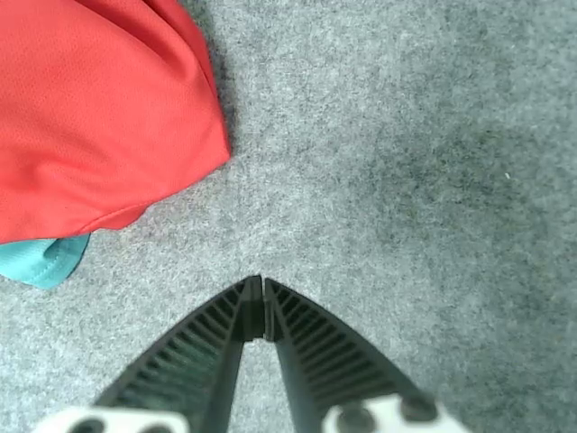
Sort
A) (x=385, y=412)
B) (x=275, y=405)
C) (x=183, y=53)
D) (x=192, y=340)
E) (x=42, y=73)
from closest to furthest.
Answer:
(x=385, y=412)
(x=192, y=340)
(x=42, y=73)
(x=183, y=53)
(x=275, y=405)

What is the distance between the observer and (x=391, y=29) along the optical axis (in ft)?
0.694

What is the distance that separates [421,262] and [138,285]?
15.6 cm

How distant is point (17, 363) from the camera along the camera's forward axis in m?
0.244

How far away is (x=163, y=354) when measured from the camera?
0.300 feet

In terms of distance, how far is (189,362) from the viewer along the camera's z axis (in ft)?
0.286

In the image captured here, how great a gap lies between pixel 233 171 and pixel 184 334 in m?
0.136

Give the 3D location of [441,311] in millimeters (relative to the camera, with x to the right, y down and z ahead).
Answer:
(79, 48, 208)

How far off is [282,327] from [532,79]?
18.6cm

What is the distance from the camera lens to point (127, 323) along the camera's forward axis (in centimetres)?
23.3

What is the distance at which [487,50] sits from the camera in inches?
8.07

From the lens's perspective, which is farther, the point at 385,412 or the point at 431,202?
the point at 431,202

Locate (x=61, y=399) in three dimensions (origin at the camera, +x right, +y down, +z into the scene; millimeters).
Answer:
(-132, 107, 240)

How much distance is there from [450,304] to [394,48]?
135 millimetres

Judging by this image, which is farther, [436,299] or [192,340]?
[436,299]

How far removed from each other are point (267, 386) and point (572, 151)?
0.642 feet

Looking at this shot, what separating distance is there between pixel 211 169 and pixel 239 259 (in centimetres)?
5.1

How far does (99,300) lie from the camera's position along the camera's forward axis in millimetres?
236

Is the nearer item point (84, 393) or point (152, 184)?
point (152, 184)

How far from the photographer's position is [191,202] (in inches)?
8.94

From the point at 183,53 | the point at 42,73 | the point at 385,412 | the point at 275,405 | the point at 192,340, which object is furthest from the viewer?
the point at 275,405

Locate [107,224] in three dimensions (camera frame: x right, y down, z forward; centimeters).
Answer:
(-9.5, 0.3, 21.6)

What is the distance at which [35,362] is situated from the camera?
242mm
